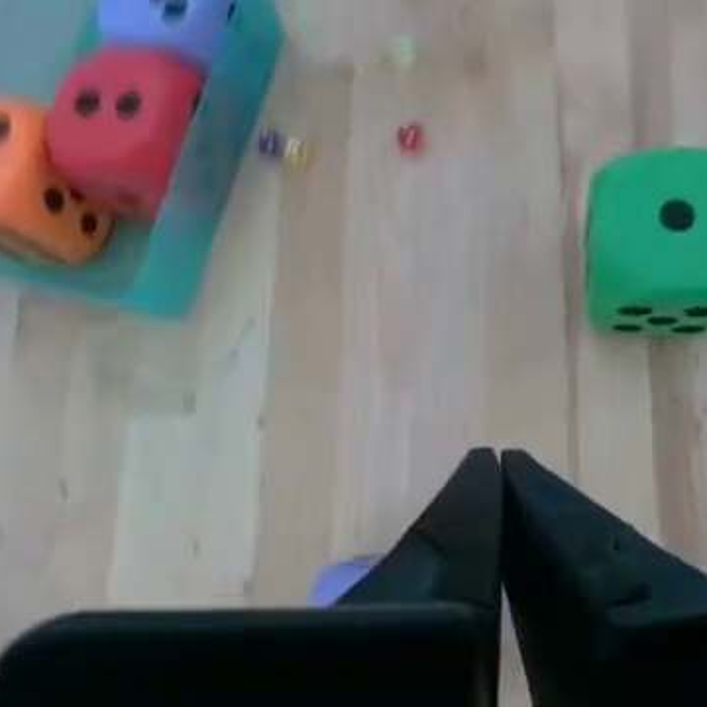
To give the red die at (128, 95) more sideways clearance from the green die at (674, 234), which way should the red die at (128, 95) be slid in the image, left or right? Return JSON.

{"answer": "left"}

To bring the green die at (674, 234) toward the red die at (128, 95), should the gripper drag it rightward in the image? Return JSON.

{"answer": "no"}

